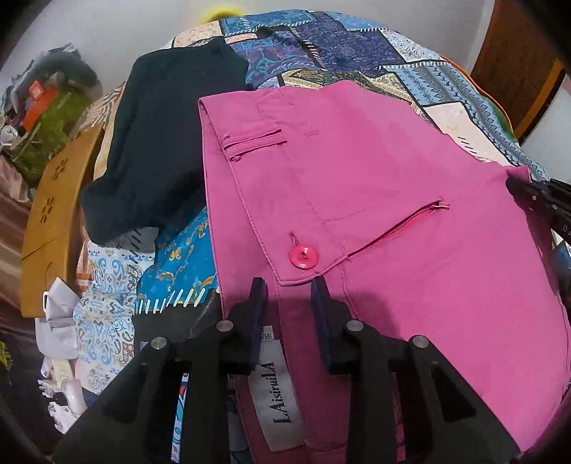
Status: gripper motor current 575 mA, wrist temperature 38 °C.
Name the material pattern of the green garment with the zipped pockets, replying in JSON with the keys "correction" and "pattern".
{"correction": "the garment with the zipped pockets is pink, not green", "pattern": "plain"}
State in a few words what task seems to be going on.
Handling or folding clothes
Give me the range from the camera to the object seen at (161, 143).
That's 8 in.
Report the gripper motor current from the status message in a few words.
575 mA
Determine the distance from the object seen at (161, 143) to the pink button seen at (303, 256).
roughly 8 in
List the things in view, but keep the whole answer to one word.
Fabrics
Can you estimate how far the white label seen at (278, 410) is from the patchwork bedspread seen at (357, 46)?
Roughly 23 in.
